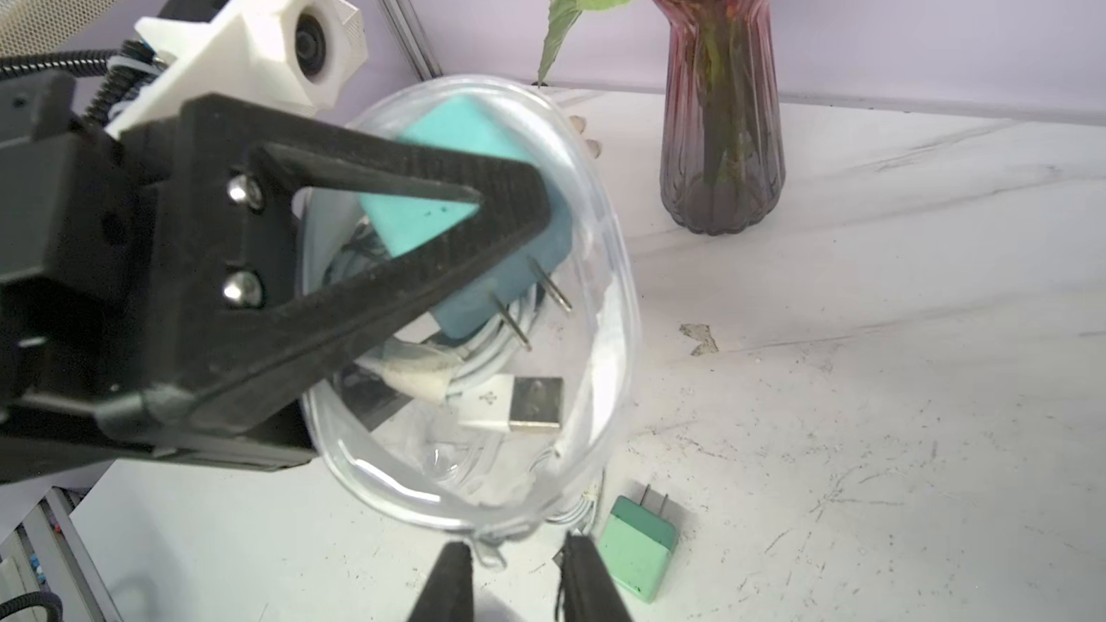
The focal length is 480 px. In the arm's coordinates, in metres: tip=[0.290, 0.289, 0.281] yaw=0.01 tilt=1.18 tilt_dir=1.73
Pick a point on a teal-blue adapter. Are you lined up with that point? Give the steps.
Teal-blue adapter: pixel (457, 136)
Where the gripper would land if it went straight down: (514, 565)
Offset right in the picture ~ -0.003 m
Offset up in the picture ~ 0.083 m
Picture right, in the arm's axes = (cos(yaw), sin(yaw)) = (cos(0.01), sin(0.01)) = (1.000, 0.010)
Picture up, in the arm's axes = (-sin(yaw), cos(yaw)) = (-0.010, 1.000)
Move = offset right * picture right + offset up * picture up = -0.003 * (1.000, 0.010) + 0.083 * (-0.010, 1.000) = (-0.004, 0.083) m
New position = tip + move = (0.290, 0.289) + (-0.004, 0.083) = (0.286, 0.372) m
Distance to move = sqrt((-0.004)**2 + 0.083**2) = 0.083 m
Lined up (within 0.02 m)? 0.083 >= 0.02, so no
